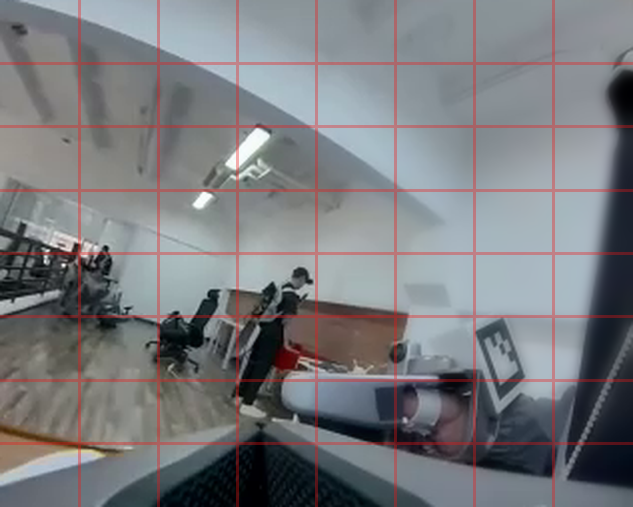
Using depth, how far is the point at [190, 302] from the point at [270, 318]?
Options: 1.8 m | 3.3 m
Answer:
3.3 m
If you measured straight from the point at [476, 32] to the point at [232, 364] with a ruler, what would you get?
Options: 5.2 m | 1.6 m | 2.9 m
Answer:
5.2 m
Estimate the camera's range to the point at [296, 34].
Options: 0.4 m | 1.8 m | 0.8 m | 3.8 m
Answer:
1.8 m
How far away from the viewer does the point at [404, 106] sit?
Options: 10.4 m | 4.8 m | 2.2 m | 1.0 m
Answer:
2.2 m
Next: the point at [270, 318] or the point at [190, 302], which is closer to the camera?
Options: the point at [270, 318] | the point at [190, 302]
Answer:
the point at [270, 318]
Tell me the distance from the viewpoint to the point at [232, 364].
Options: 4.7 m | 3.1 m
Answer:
4.7 m
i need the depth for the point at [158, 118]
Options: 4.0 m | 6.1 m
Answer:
4.0 m
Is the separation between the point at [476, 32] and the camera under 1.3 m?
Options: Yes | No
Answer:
No
